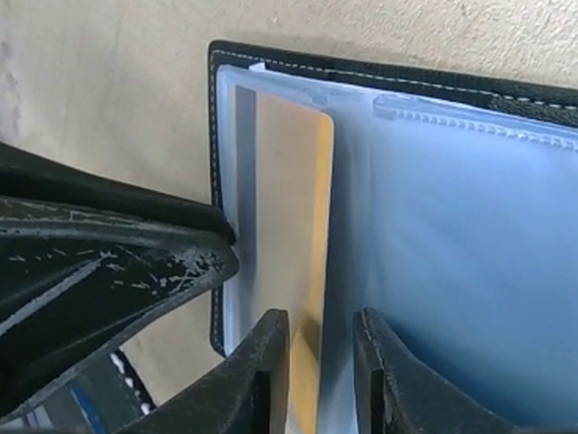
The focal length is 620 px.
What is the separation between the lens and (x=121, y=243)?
0.16 meters

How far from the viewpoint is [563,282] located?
9.9 centimetres

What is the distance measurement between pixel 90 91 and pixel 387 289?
20.0cm

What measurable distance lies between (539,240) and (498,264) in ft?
0.03

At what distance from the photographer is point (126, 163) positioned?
0.868 feet

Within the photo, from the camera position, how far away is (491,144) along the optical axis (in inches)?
4.23

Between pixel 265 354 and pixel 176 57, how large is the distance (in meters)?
0.14

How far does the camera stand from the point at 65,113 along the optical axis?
1.047 feet

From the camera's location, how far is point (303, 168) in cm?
14.9

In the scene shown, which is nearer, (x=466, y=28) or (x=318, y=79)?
(x=466, y=28)

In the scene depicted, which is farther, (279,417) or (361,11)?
(361,11)

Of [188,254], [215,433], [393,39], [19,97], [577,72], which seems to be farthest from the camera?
[19,97]

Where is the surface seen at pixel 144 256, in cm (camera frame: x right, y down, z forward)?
(-3.7, 1.0, 16.2)

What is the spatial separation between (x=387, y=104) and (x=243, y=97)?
53 mm

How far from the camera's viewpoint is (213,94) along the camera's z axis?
185 millimetres

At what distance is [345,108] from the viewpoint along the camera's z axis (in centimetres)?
13.8

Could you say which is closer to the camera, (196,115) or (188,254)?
(188,254)

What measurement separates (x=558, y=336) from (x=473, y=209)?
0.03 metres

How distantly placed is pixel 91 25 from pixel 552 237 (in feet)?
0.76

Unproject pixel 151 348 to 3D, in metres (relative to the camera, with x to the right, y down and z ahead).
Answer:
(-0.061, 0.059, 0.275)

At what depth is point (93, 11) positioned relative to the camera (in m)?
0.27

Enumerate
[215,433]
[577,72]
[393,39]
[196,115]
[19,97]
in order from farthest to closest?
[19,97]
[196,115]
[393,39]
[577,72]
[215,433]

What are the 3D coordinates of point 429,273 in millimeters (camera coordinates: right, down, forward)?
(29, 12, 124)
